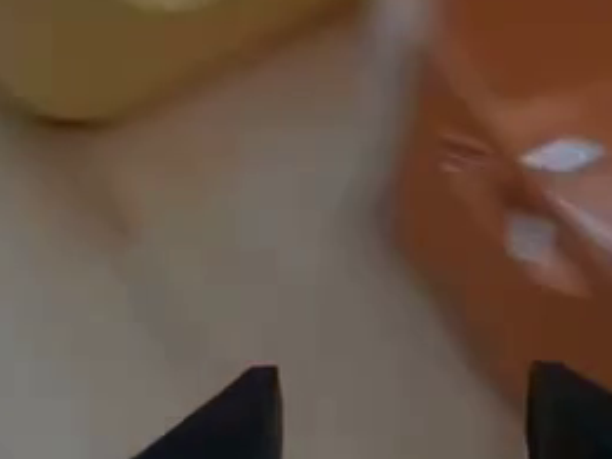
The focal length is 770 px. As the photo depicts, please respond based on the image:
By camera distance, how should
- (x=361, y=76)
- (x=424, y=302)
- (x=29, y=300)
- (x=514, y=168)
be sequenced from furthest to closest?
(x=361, y=76), (x=424, y=302), (x=29, y=300), (x=514, y=168)

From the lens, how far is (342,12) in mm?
302

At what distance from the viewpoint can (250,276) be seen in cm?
22.9

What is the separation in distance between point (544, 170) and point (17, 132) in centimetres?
17.9

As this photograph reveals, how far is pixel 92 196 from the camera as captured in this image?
23.4cm

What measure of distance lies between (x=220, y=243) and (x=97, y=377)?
55mm

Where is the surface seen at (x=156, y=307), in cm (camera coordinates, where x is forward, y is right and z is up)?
(21.7, -4.2, -2.2)

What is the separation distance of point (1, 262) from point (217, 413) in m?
0.15

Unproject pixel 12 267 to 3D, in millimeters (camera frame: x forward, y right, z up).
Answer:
(216, -82, -11)

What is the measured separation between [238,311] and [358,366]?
0.04 metres

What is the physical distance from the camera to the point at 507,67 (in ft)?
0.90

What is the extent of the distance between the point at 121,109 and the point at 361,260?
91 mm

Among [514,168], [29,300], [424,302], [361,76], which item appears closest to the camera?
[514,168]

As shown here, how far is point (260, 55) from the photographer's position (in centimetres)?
28.1

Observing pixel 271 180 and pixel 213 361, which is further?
pixel 271 180

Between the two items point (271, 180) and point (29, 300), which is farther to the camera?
point (271, 180)

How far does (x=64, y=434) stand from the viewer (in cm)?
19.3

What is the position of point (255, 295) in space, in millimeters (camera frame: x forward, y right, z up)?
(226, -15, -20)

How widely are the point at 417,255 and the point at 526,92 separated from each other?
96 mm

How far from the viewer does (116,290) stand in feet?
0.71

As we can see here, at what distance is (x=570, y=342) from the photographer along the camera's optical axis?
7.32 inches

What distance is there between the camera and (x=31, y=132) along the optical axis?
0.24m

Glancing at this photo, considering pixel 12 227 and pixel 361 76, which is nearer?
pixel 12 227
